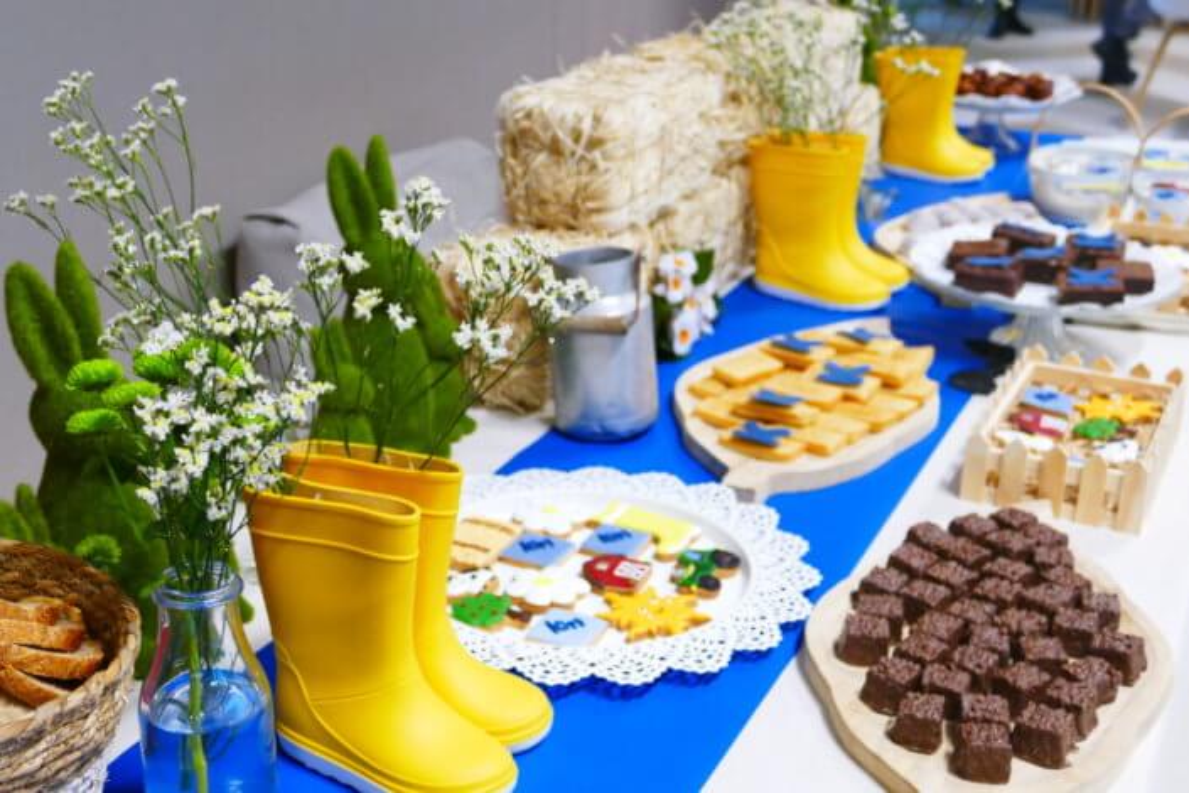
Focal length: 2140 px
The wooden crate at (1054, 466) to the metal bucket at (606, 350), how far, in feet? 1.4
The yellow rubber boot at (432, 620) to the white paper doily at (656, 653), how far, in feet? 0.7
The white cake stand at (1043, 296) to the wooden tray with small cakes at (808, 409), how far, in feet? 1.0
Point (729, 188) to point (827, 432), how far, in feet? 1.6
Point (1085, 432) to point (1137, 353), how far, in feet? 1.2
